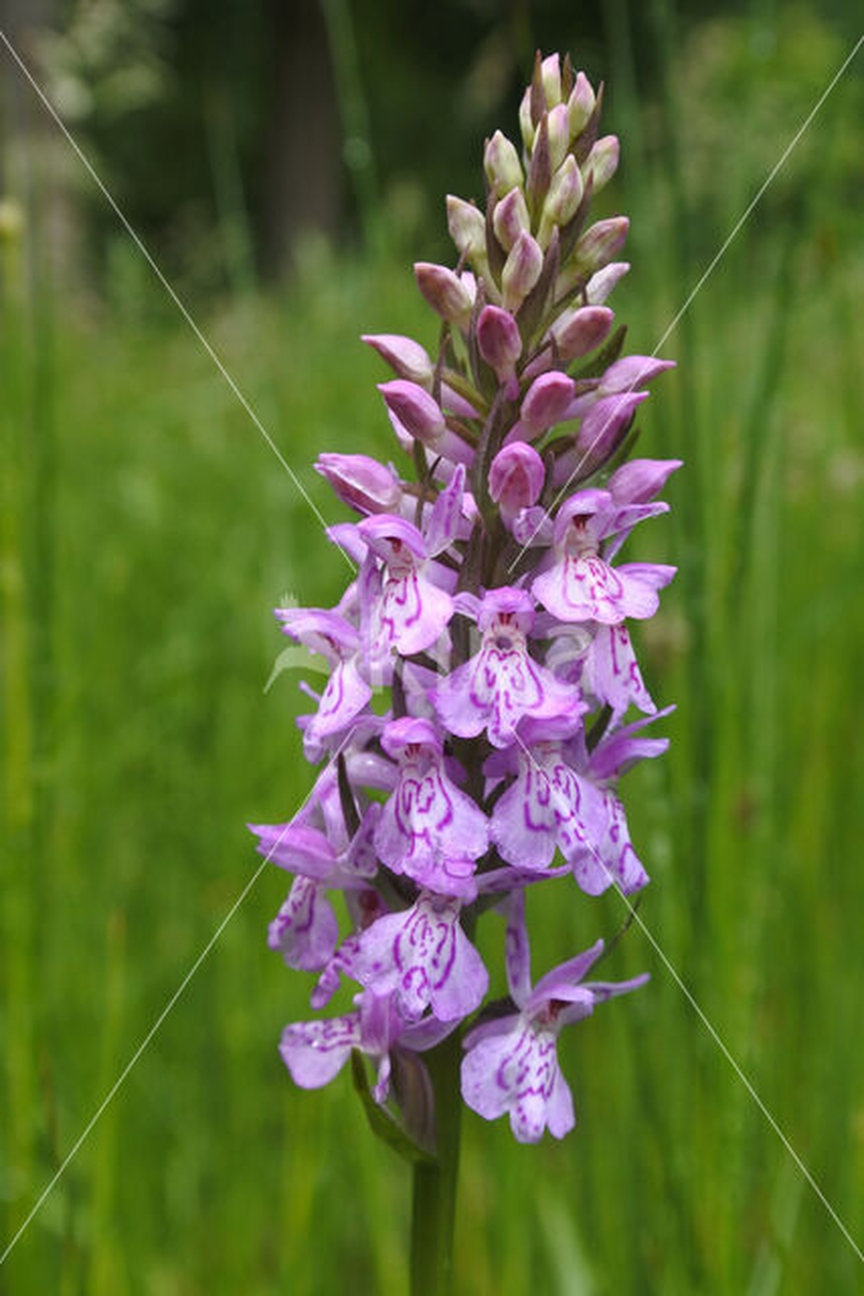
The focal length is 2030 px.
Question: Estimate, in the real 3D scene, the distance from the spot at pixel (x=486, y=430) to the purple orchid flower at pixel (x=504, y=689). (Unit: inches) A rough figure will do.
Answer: 1 inch

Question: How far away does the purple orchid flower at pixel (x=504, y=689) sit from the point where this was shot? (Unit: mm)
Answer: 154 millimeters

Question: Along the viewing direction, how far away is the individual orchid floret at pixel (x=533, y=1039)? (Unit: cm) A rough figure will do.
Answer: 16 centimeters

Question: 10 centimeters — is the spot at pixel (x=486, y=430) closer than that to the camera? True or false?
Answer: false

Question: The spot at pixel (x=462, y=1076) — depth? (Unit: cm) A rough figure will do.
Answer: 16 centimeters

